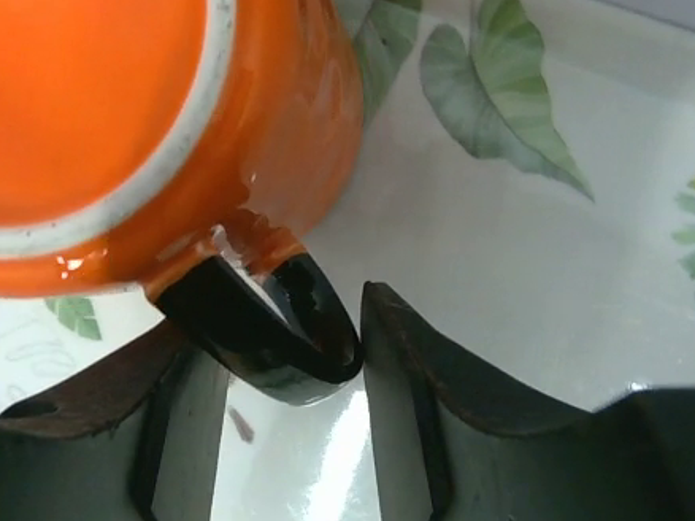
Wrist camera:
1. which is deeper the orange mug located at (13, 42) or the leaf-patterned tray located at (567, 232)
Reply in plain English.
The leaf-patterned tray is the farther one.
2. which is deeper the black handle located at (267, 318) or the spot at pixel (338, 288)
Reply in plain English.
The spot at pixel (338, 288) is the farther one.
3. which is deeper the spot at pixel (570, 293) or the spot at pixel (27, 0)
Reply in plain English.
The spot at pixel (570, 293) is the farther one.
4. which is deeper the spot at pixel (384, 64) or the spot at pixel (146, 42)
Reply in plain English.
The spot at pixel (384, 64) is the farther one.
